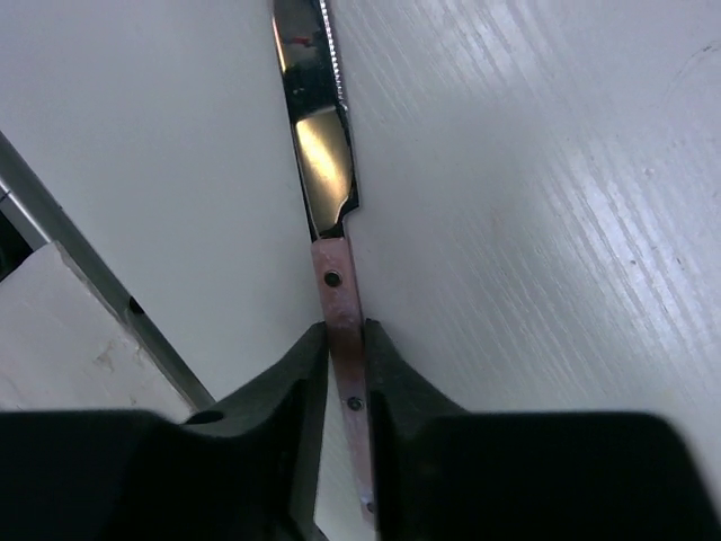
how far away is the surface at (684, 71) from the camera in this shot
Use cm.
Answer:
It's roughly 10.8 centimetres from the lens.
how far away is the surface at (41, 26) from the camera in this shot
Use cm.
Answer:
It's roughly 14.3 centimetres from the lens.
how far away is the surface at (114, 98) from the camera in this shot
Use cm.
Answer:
It's roughly 14.5 centimetres from the lens.
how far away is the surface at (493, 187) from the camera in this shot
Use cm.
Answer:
It's roughly 12.7 centimetres from the lens.
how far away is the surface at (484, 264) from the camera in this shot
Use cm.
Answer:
It's roughly 13.5 centimetres from the lens.
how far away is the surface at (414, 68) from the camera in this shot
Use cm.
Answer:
It's roughly 12.1 centimetres from the lens.
